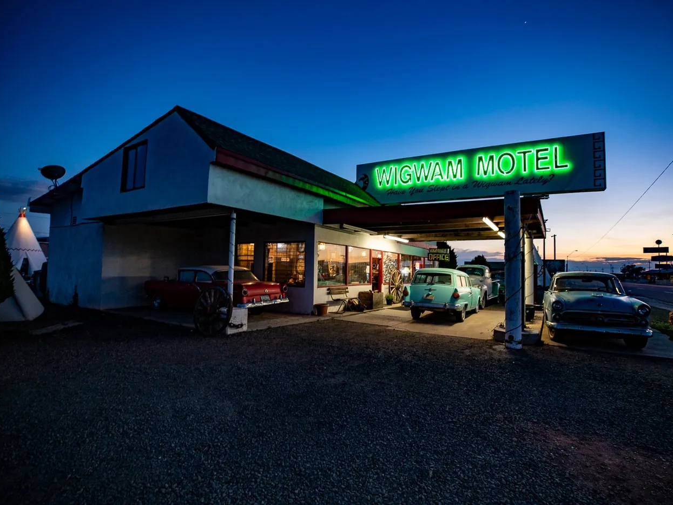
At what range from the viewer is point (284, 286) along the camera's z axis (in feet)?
36.4

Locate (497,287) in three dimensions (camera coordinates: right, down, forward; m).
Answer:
(9.14, 1.99, 18.31)

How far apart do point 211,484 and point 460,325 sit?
31.1 ft

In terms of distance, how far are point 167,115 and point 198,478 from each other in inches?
396

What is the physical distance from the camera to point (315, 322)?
10679 mm

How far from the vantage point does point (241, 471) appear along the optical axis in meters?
2.78

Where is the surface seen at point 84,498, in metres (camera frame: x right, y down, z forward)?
(-1.83, 1.79, 2.47)

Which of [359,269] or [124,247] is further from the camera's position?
[359,269]

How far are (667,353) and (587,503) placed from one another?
6910mm

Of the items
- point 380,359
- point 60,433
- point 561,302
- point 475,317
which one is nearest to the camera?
point 60,433

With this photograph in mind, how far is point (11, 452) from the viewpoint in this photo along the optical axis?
308cm

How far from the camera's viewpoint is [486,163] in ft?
35.7

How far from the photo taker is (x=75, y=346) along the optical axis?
23.5 feet

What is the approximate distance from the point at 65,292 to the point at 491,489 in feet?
54.5

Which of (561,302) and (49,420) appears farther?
(561,302)

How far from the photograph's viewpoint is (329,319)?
37.4 feet

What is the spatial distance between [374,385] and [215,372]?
8.68 feet

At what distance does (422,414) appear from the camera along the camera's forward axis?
3.94m

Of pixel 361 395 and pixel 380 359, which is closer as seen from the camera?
pixel 361 395

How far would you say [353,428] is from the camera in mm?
3570

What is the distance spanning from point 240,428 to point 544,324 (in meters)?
10.6

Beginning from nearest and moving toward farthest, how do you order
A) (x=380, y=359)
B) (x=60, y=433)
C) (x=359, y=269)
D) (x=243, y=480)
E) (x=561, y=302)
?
1. (x=243, y=480)
2. (x=60, y=433)
3. (x=380, y=359)
4. (x=561, y=302)
5. (x=359, y=269)

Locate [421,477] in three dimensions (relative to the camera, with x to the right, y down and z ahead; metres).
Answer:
(0.71, 1.86, 2.69)
